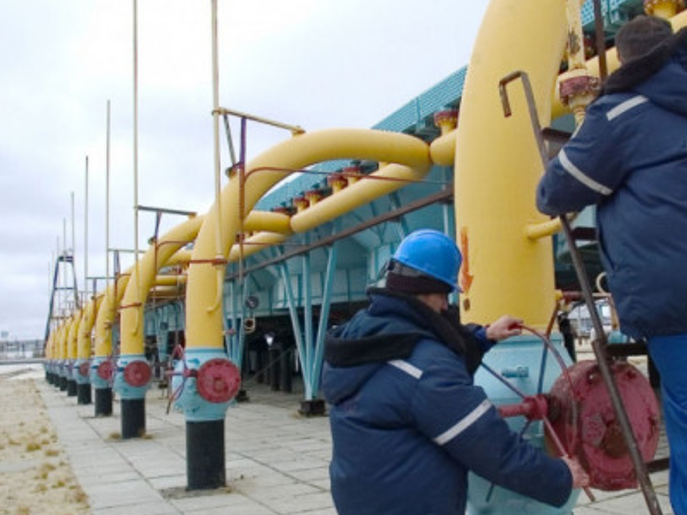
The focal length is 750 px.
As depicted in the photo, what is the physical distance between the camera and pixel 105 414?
18.3 metres

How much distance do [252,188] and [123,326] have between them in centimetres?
669

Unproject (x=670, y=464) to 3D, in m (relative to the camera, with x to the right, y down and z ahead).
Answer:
(0.92, 0.58, 2.02)

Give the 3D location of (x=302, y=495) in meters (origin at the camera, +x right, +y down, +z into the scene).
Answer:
(-0.40, 2.37, 7.56)

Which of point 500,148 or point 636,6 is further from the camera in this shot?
point 636,6

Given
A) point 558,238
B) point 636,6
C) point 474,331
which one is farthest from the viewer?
point 558,238

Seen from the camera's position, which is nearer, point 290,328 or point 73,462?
point 73,462

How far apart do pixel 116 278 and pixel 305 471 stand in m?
7.83

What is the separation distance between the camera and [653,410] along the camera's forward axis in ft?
7.54

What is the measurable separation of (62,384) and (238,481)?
2590 centimetres

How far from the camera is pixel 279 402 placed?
20.2 metres

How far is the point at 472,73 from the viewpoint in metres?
3.13

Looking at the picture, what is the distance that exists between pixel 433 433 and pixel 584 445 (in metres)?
0.55

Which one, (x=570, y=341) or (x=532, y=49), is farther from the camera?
(x=570, y=341)

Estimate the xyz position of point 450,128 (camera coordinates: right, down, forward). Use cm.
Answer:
(138, -167, 952)

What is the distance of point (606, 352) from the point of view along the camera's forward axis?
88.2 inches

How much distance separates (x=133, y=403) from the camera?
44.1 ft

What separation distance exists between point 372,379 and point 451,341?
27 centimetres

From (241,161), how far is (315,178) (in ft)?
29.0

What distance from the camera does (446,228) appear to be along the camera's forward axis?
951 centimetres

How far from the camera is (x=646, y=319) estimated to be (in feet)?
6.37

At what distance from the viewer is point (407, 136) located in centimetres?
925

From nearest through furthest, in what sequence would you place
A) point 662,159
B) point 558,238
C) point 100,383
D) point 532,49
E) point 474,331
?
point 662,159
point 474,331
point 532,49
point 558,238
point 100,383
